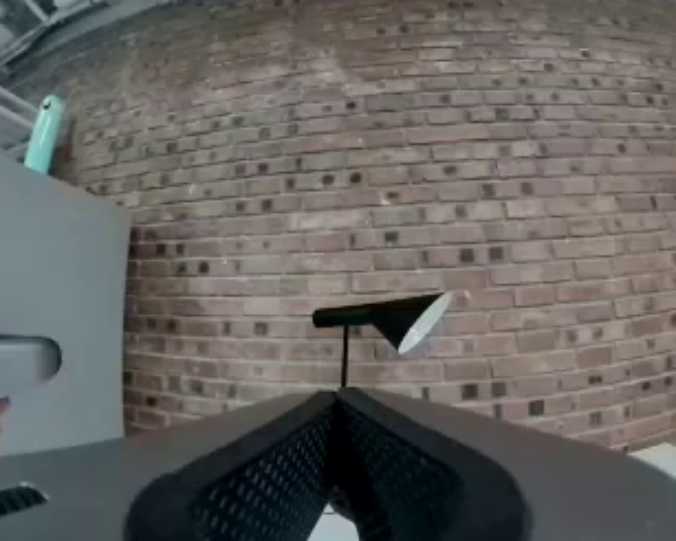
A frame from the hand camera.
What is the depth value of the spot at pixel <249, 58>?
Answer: 98.4 cm
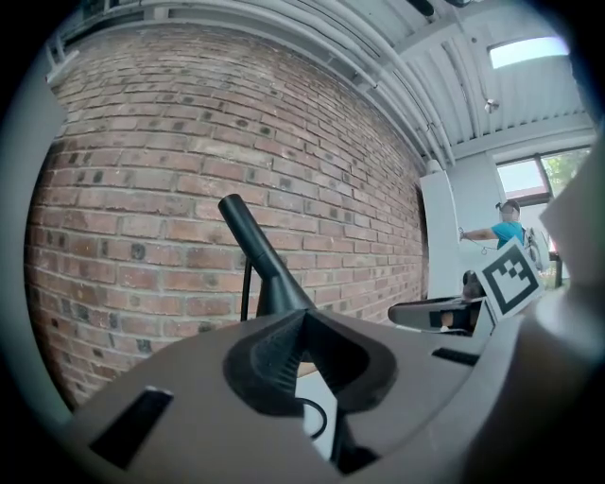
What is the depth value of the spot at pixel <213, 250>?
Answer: 30.9 cm
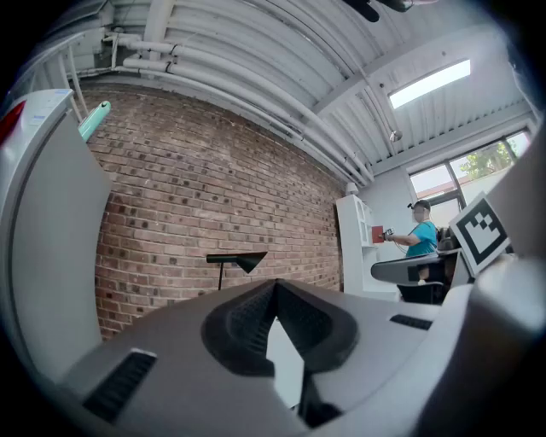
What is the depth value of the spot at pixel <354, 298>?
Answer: 6.8 cm
